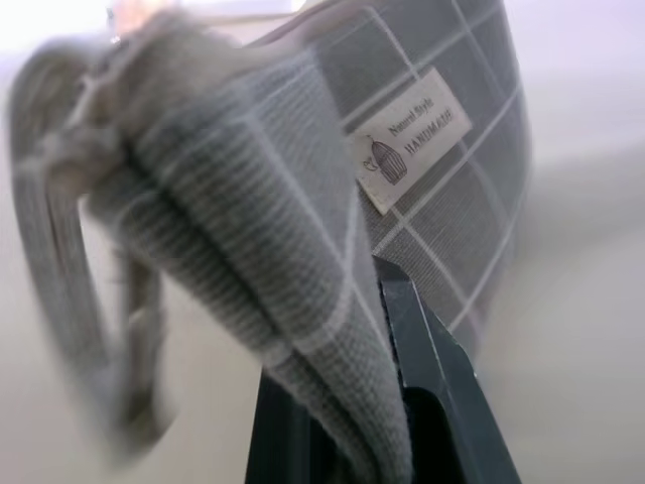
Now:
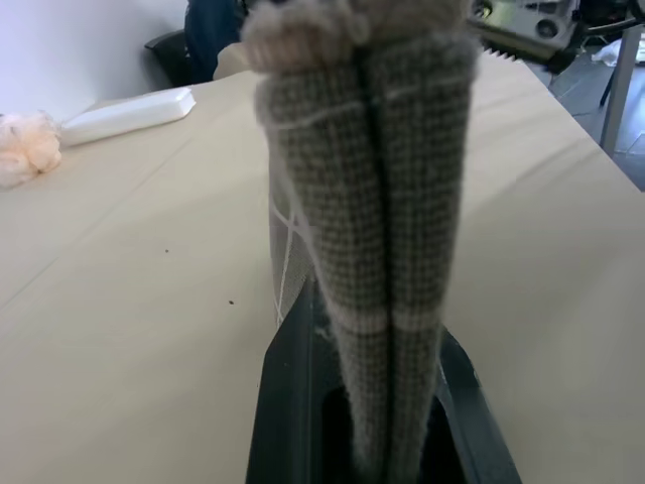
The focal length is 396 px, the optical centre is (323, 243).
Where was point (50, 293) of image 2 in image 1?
hidden
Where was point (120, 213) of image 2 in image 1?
hidden
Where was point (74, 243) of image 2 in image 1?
hidden
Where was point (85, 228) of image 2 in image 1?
hidden
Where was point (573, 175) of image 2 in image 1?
out of view
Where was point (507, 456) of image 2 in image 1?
on the gripper
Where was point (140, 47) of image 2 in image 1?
out of view
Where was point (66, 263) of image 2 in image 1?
hidden
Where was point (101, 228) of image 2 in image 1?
hidden
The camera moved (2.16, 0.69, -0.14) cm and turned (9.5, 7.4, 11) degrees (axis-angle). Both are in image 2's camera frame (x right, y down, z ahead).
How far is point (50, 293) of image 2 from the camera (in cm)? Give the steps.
Match in image 1: hidden, so can't triangulate
Depth by eye ≈ 26.9 cm
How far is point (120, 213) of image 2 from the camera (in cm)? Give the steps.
Match in image 1: hidden, so can't triangulate
Depth by eye ≈ 35.1 cm
